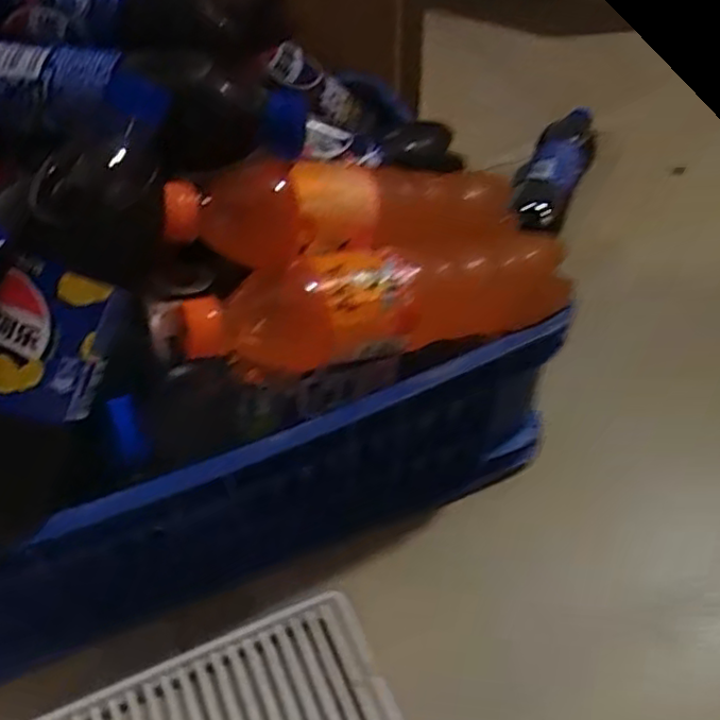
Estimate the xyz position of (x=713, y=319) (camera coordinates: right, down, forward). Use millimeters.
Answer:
(343, -40, 710)

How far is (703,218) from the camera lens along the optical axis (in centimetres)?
67.8

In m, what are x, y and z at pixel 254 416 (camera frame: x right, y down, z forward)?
(-0.058, 0.031, 0.400)

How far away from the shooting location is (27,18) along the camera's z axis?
0.396 m

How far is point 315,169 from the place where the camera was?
0.436 m

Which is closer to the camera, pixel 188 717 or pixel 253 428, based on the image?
pixel 253 428

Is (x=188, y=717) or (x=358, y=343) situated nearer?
(x=358, y=343)

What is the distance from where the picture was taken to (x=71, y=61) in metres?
0.377

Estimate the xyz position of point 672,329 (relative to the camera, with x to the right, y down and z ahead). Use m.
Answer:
(0.308, -0.030, 0.718)

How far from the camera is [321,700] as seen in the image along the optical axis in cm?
45.3

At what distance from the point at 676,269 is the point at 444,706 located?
1.485ft

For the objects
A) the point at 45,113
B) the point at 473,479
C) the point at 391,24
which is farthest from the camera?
the point at 391,24

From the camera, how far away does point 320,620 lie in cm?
48.7

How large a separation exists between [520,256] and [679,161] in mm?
462

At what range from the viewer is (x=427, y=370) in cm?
43.4

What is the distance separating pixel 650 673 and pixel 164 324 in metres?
0.392

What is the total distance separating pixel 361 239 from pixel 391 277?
0.118ft

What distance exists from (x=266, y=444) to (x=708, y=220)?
0.498 m

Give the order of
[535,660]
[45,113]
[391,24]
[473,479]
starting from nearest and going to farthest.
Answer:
1. [45,113]
2. [535,660]
3. [473,479]
4. [391,24]

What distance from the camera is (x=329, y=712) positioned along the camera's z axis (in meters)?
0.449

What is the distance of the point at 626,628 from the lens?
0.512 m

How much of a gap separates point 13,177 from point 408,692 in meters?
0.405

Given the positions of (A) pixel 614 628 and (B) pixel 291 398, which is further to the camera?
(A) pixel 614 628
